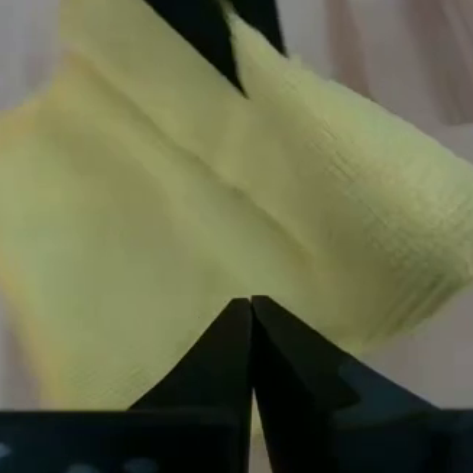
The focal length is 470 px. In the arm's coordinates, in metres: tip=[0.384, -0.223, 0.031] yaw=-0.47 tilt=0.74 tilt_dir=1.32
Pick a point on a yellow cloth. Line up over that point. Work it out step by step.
Yellow cloth: at (159, 195)
Where the gripper would land: (260, 339)
Offset right in the picture ≈ -0.030 m
Offset up in the picture ≈ 0.045 m
Picture right, in the arm's axes = (cos(yaw), sin(yaw)) = (cos(-0.47), sin(-0.47)) = (0.892, -0.453)
Picture up, in the arm's axes = (-sin(yaw), cos(yaw)) = (0.453, 0.892)
Move = offset right × picture right + offset up × picture up = -0.030 × (0.892, -0.453) + 0.045 × (0.453, 0.892) = (-0.006, 0.054) m
Target = tip + move = (0.384, -0.223) + (-0.006, 0.054) = (0.378, -0.169) m
Distance to move = √((-0.006)² + 0.054²) = 0.054 m
Lined up before the move (within 0.02 m)? 0.054 ≥ 0.02, so no
